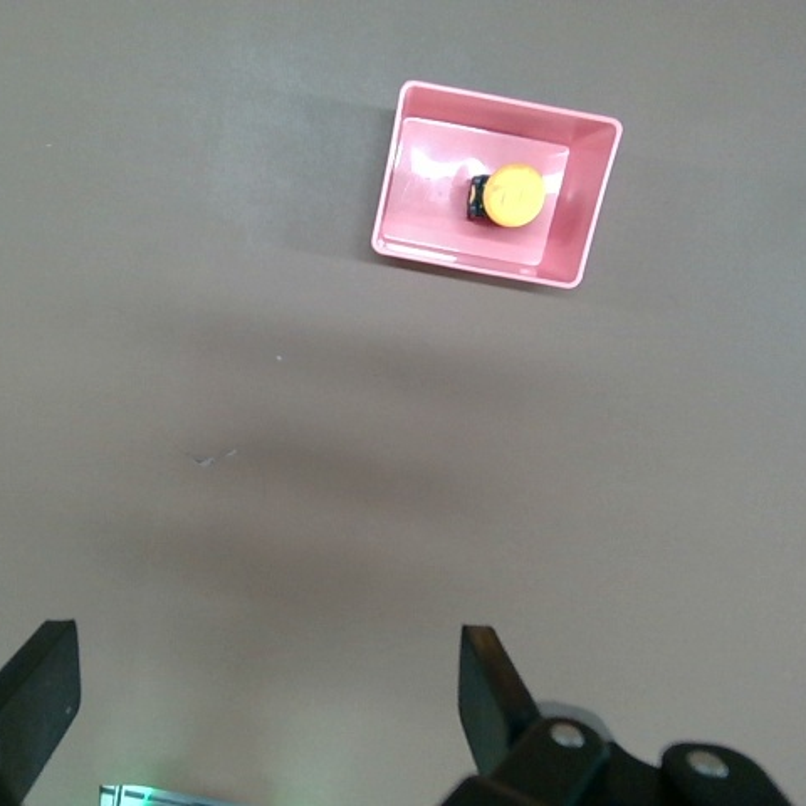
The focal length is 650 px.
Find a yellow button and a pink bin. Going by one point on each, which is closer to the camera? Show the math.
Yellow button: at (512, 193), depth ≈ 41.3 cm
Pink bin: at (454, 135), depth ≈ 48.0 cm
Compare the depths: 41.3 < 48.0
Answer: yellow button
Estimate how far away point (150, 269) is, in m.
0.514
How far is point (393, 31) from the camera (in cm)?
46.4
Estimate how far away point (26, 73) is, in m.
0.479
